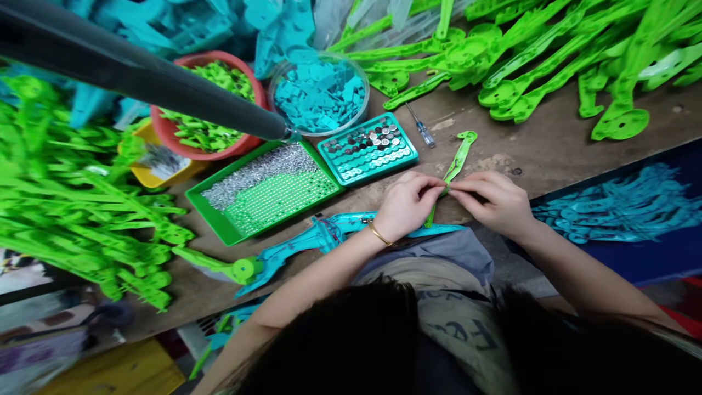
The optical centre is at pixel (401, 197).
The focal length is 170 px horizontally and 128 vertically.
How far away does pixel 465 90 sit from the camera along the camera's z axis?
261 millimetres

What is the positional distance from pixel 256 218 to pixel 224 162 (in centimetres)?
14.6

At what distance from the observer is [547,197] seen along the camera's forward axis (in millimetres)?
586

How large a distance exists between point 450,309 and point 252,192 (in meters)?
0.397

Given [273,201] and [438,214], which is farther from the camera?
[273,201]

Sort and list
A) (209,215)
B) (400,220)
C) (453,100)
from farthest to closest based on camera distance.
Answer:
(209,215) > (453,100) > (400,220)

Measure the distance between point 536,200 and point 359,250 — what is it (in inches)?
26.23

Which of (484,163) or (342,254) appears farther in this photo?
(484,163)

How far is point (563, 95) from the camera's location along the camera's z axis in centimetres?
24.5

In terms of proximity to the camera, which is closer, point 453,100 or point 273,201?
point 453,100

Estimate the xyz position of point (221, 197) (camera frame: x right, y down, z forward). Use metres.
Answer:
(-0.333, 0.000, 0.322)

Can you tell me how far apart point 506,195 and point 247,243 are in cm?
46.3

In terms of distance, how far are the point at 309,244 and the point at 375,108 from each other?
326mm

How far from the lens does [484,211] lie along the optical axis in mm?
213

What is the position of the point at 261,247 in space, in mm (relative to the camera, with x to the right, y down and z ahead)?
(-278, 128, 344)

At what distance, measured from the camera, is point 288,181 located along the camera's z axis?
12.01 inches

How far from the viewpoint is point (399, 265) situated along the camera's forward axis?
0.353 meters

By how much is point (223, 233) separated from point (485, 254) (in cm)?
53.2

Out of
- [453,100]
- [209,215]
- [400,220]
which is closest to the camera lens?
[400,220]

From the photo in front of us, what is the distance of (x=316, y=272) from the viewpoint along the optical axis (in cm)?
21.9

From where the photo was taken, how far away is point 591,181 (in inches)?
21.85

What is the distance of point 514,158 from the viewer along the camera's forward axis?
0.262 meters

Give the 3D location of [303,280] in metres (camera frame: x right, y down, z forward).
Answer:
(-0.123, 0.136, 0.219)
